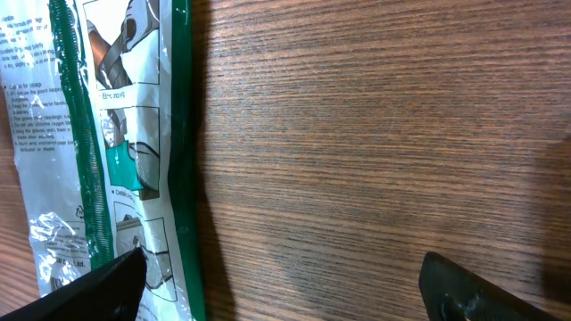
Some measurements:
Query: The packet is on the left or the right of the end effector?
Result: Left
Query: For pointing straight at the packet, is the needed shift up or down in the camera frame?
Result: Up
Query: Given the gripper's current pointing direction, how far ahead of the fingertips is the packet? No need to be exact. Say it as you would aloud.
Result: Seven centimetres
